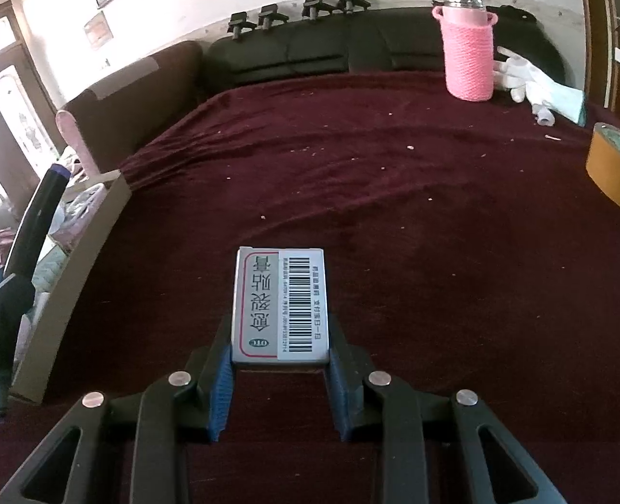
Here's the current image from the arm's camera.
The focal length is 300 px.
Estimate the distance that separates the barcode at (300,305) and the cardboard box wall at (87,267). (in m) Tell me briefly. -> My estimate is 0.260 metres.
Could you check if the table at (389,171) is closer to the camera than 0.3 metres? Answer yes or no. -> yes
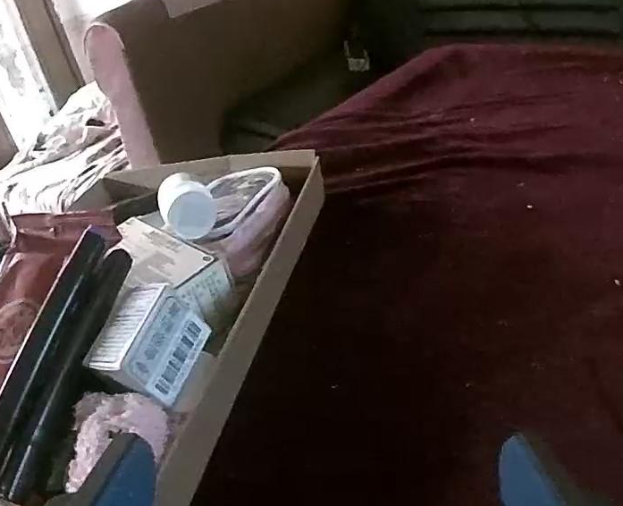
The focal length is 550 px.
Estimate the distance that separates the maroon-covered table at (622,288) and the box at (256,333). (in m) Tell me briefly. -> My estimate is 0.195 metres.
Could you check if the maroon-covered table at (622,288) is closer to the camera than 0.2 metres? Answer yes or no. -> no
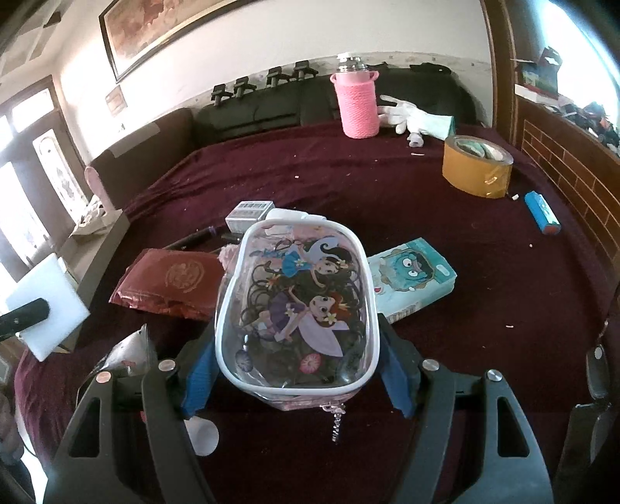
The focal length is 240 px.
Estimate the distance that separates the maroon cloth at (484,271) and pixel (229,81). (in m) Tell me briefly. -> My estimate is 1.839 metres.
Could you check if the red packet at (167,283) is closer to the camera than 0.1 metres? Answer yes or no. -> no
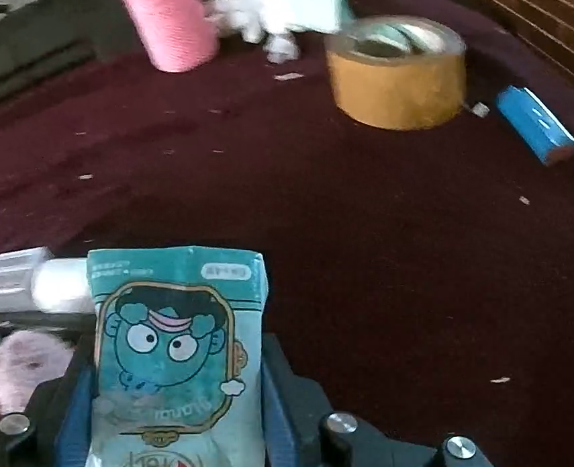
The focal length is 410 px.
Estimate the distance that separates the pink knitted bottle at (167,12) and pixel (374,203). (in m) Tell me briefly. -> My estimate is 0.315 metres.
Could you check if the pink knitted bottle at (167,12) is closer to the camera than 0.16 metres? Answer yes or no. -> no
